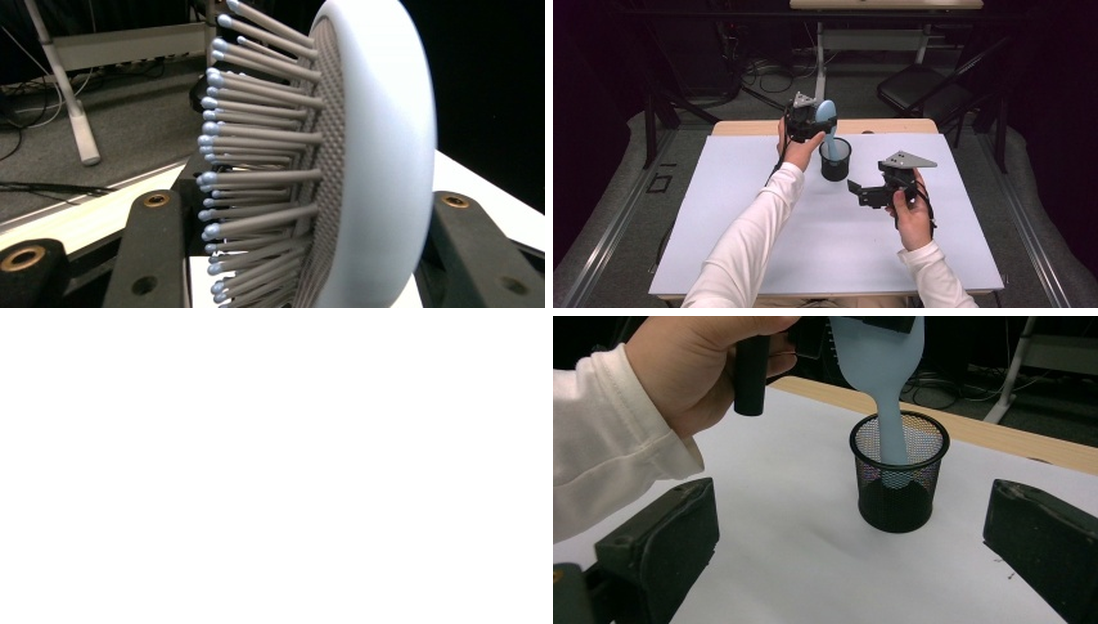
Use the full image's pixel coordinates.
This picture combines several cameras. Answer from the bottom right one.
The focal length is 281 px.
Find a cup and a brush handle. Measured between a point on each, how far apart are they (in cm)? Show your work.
Cup: at (899, 475), depth: about 23.7 cm
Brush handle: at (890, 417), depth: about 25.1 cm
Gap across the image: about 5.2 cm
Depth gap = 25.1 - 23.7 = 1.4 cm
Distance = sqrt(gap across the image^2 + depth gap^2) = sqrt(5.2^2 + 1.4^2) = 5.4 cm
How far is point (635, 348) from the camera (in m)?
0.16
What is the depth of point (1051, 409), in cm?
149.1
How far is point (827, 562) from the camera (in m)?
0.28
